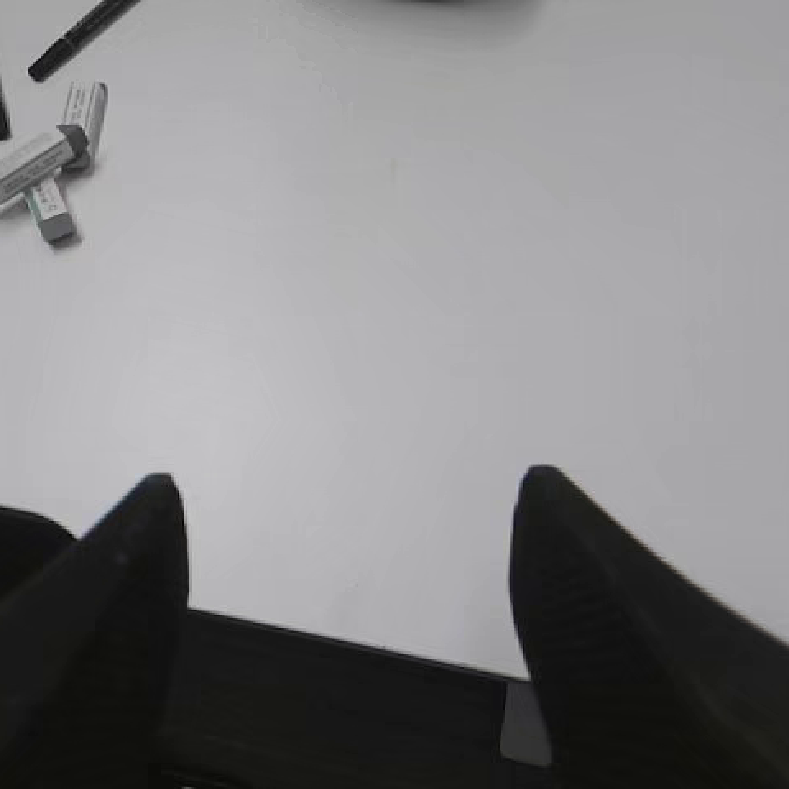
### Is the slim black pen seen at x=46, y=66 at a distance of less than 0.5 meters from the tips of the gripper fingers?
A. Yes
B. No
A. Yes

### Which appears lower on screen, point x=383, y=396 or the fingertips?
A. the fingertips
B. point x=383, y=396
A. the fingertips

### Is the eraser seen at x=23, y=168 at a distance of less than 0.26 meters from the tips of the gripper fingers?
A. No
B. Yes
A. No

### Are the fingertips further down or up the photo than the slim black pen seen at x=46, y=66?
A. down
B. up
A. down

